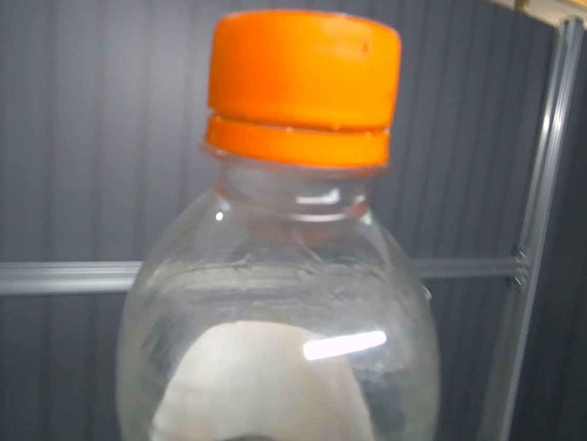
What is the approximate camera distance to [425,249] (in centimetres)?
72.1

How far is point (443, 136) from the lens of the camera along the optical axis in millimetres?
680

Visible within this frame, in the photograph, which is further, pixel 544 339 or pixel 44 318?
pixel 544 339

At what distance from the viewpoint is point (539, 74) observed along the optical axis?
763mm

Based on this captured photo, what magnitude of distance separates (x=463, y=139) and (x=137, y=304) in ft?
2.437

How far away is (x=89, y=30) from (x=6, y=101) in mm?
126

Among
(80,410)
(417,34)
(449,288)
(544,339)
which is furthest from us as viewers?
(544,339)

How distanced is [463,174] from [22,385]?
80.0 cm

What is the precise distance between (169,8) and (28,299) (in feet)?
1.312

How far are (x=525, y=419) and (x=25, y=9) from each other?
115.7 cm

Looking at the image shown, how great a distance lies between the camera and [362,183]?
0.070m

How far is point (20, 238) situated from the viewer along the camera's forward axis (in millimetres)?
415

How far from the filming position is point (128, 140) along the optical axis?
44.8 centimetres

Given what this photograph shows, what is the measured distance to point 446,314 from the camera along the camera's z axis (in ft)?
2.584

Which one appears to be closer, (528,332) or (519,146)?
(519,146)

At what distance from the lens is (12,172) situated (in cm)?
39.8

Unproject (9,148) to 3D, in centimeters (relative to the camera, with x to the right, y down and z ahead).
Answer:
(-34.3, -8.1, 39.1)

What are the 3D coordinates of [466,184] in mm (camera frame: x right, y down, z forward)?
(339, -69, 733)

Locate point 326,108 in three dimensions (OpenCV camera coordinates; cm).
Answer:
(0.5, -1.7, 5.8)

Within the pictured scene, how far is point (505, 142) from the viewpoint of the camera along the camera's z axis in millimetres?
757

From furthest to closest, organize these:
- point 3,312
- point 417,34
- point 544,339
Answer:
point 544,339 → point 417,34 → point 3,312

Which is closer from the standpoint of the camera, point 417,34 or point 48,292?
point 48,292

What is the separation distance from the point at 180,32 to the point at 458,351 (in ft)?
2.656
